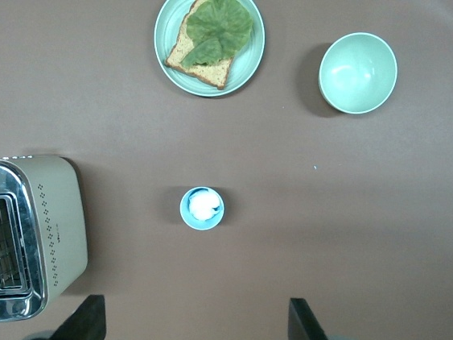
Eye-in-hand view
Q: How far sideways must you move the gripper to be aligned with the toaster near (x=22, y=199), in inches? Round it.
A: 11 inches to the left.
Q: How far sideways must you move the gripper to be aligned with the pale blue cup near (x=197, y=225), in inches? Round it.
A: 1 inch to the left.
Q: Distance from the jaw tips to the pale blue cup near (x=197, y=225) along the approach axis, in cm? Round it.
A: Roughly 40 centimetres.
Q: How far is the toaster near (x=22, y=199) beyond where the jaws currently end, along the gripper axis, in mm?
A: Roughly 293 millimetres.
